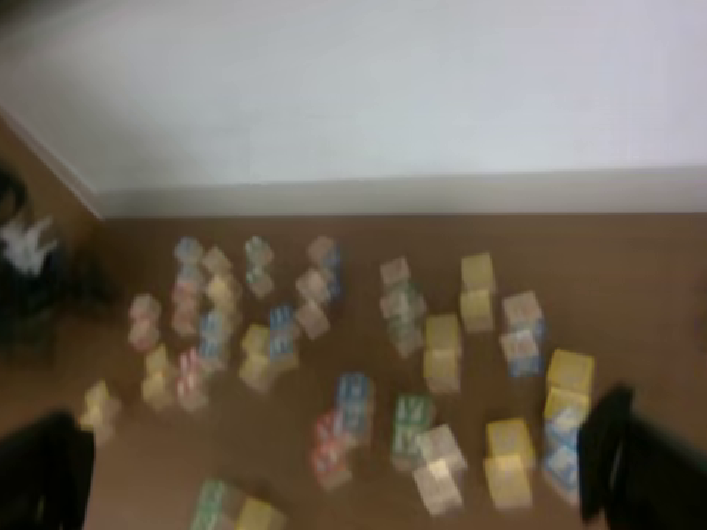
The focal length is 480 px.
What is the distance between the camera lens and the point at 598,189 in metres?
0.58

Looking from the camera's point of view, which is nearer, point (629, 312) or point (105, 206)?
point (629, 312)

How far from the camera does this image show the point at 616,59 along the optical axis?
0.49 meters

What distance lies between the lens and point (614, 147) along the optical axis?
1.849ft

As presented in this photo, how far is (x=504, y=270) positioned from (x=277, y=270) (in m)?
0.30

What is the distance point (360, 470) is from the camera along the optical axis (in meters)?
0.46

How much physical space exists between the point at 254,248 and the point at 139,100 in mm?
338

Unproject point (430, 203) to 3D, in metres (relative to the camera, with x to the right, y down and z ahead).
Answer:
(0.105, -0.084, 0.670)

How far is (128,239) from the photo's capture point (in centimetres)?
88.5

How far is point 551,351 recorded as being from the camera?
470 millimetres

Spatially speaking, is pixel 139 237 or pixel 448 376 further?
pixel 139 237

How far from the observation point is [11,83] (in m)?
0.83

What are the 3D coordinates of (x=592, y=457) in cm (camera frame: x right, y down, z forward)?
(4.4, 3.6, 9.3)

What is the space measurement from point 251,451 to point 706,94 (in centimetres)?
57.9

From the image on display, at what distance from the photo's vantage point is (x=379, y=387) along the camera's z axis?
1.654 feet

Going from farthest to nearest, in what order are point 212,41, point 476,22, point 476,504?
point 212,41
point 476,22
point 476,504

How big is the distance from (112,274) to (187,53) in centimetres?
41.3

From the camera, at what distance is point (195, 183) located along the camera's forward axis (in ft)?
2.97

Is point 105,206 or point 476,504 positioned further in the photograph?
point 105,206

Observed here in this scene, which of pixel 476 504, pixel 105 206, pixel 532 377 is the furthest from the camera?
pixel 105 206

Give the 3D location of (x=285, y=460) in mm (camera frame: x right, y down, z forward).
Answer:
(-71, 201, 488)

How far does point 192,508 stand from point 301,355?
19.9cm

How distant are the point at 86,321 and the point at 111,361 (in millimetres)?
130
